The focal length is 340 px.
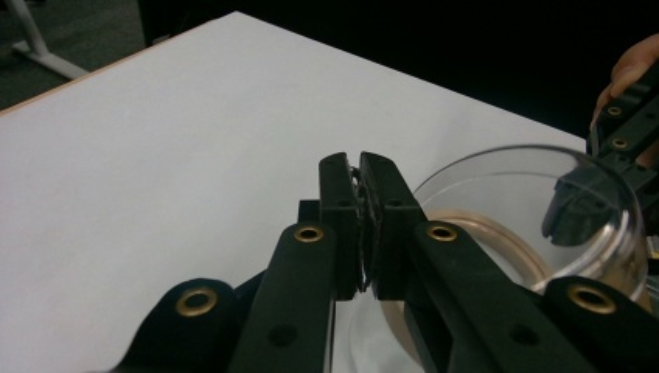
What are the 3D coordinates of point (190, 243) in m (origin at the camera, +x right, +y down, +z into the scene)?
(-0.098, 0.040, 0.236)

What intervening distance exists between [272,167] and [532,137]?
309 mm

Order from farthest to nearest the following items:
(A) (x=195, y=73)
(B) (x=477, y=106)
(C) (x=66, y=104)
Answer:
(B) (x=477, y=106) > (A) (x=195, y=73) > (C) (x=66, y=104)

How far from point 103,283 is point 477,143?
14.27 inches

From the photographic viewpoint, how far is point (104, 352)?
18.3 cm

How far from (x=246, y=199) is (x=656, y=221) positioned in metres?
0.24

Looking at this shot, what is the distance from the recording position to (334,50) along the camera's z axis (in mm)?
471

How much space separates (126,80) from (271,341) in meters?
0.39

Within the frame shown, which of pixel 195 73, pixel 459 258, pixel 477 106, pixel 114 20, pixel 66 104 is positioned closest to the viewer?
pixel 459 258

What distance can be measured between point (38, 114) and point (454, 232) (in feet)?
1.20

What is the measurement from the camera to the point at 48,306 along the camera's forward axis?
0.19 m

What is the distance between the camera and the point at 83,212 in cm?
23.7

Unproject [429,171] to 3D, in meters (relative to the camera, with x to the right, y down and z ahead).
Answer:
(0.098, -0.015, 0.329)

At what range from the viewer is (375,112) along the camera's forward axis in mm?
383

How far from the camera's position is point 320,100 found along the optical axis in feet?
1.25

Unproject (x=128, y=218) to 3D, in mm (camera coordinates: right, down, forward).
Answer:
(-145, 23, 241)

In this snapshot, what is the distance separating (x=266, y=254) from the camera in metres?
0.24

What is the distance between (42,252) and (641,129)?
1.091ft

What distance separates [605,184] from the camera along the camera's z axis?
133mm

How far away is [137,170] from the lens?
0.27m

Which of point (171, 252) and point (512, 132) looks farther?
point (512, 132)

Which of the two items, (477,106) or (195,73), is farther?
(477,106)

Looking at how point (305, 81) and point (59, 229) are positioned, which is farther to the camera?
point (305, 81)
